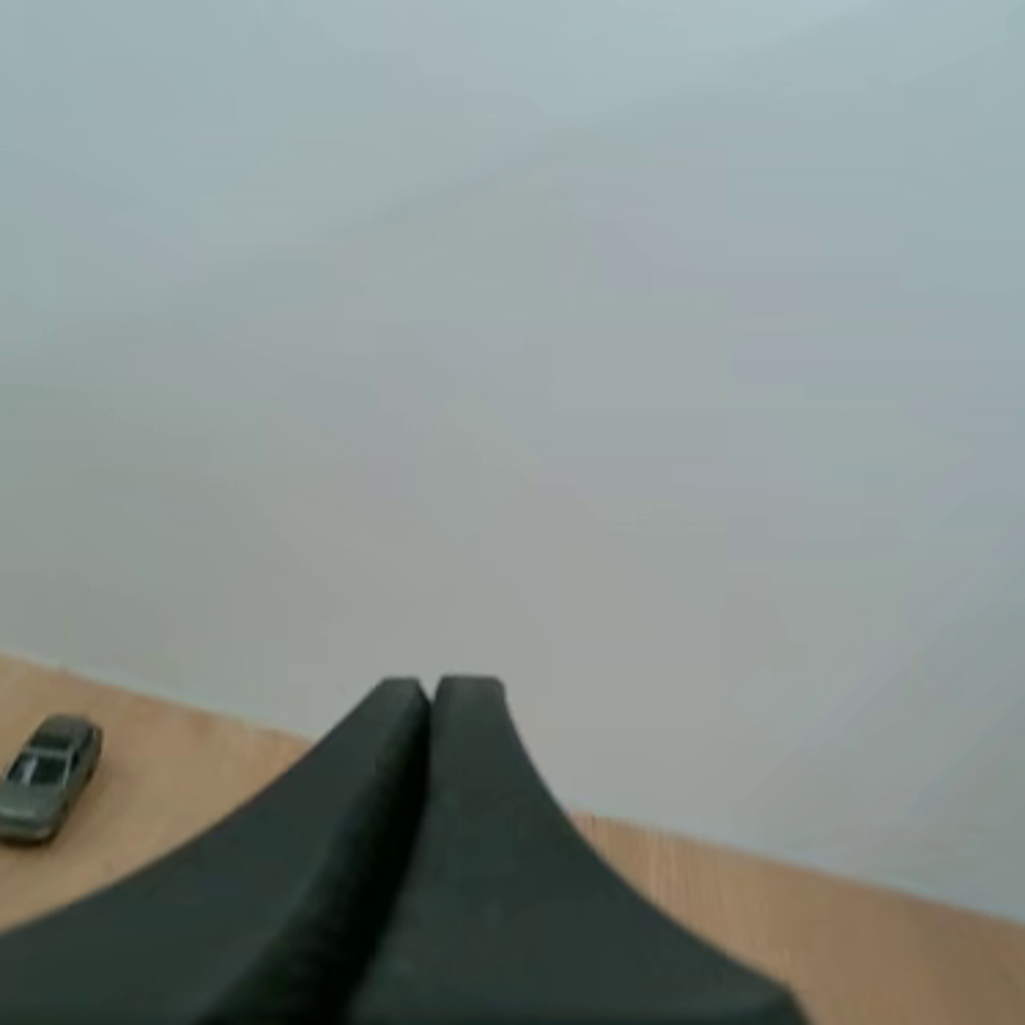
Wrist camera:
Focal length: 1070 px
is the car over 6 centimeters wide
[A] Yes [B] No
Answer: B
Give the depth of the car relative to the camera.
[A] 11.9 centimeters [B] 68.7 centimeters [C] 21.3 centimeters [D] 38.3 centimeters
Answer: D
